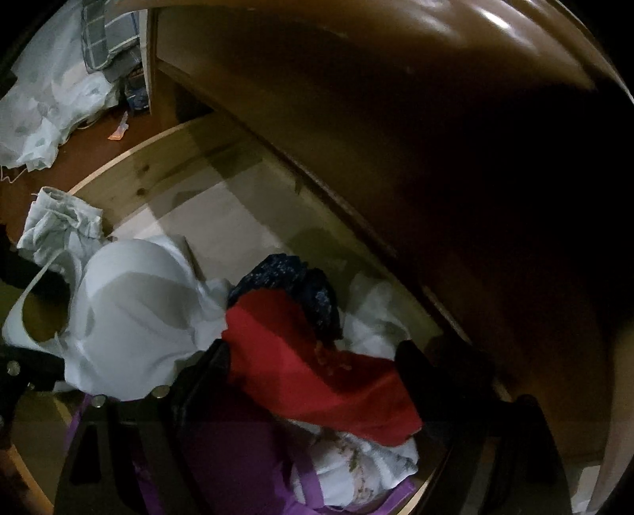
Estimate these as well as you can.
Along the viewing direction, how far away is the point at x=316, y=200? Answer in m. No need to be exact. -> 0.25 m
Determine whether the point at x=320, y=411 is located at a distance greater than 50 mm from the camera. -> Yes
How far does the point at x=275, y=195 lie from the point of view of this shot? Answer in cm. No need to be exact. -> 25 cm
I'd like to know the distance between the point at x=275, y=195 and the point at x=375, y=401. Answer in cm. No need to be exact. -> 22 cm
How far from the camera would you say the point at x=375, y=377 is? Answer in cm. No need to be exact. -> 11 cm
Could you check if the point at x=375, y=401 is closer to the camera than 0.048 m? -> No
